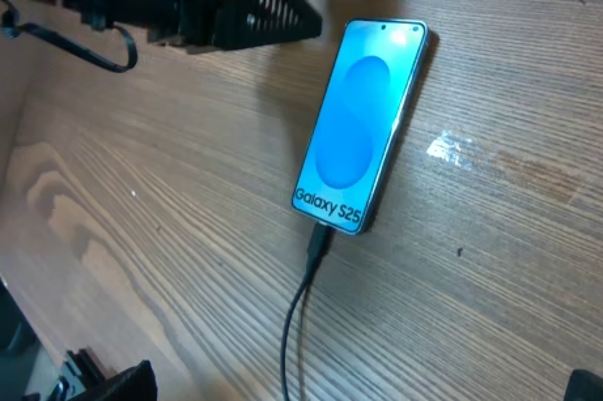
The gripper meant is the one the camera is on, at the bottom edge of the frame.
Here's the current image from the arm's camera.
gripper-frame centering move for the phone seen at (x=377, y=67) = 0.4in to the right; 2.2in up
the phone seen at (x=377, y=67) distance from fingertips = 9.6in
